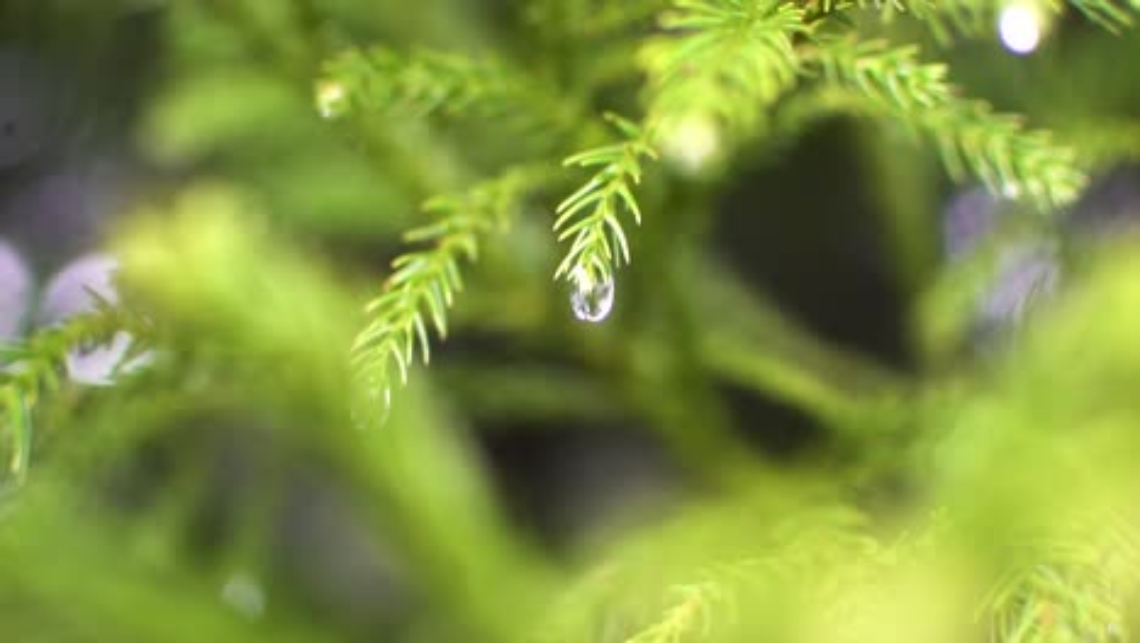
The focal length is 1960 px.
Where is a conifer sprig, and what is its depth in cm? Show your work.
Pixel: (956, 122)
Edge pixels: (824, 45), (1077, 193)
Size in the image = sqrt((1077 - 824)**2 + (193 - 45)**2) = 293 px
True size ~ 3.1 cm
Distance from the camera = focal length * true size / size in the image = 1960 * 3.1 / 293 = 20.7 cm
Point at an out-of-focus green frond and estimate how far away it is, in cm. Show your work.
Pixel: (434, 86)
Edge pixels: (320, 79), (566, 103)
Size in the image = sqrt((566 - 320)**2 + (103 - 79)**2) = 247 px
True size ~ 2.8 cm
Distance from the camera = focal length * true size / size in the image = 1960 * 2.8 / 247 = 22.2 cm
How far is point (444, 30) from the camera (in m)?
0.329
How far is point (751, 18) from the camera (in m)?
0.190
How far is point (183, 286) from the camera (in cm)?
25.4
